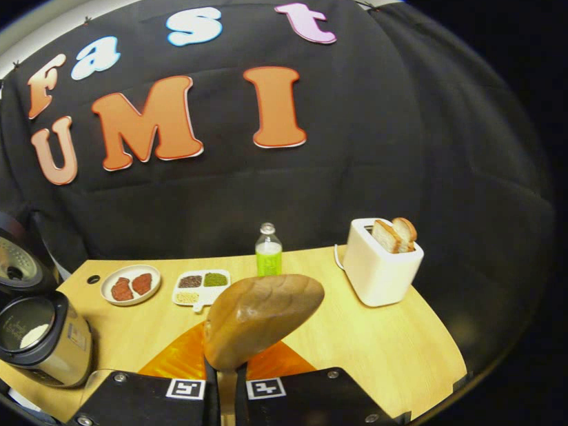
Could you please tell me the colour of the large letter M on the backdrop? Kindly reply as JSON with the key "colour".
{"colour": "orange"}

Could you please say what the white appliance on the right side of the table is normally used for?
Toasting bread

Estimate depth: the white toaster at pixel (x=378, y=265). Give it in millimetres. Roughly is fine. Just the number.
446

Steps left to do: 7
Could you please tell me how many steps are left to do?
7 steps

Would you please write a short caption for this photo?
Gripper above a table of food items

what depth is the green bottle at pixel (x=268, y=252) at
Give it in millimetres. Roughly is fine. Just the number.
517

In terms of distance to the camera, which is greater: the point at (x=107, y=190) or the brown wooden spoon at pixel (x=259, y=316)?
point at (x=107, y=190)

